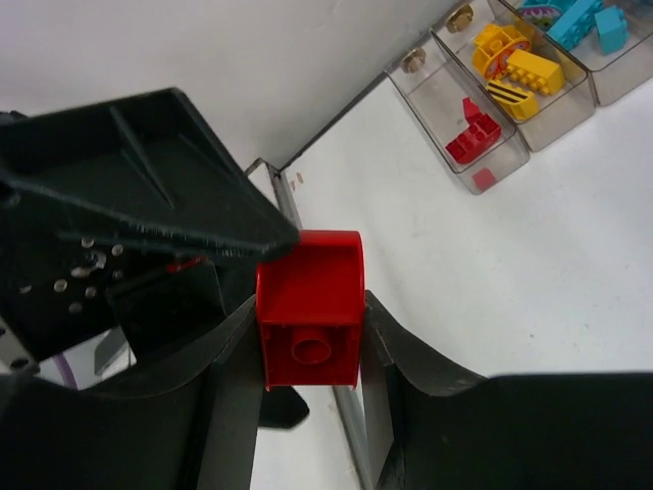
Before I do anything, I need to know how wide the brick located at (x=308, y=304) is. Answer in a sentence. In reality, the brick located at (x=308, y=304) is 32 millimeters wide.
What's the physical length of the brick located at (x=308, y=304)? Answer in a sentence. Measured end to end, the brick located at (x=308, y=304) is approximately 50 millimeters.
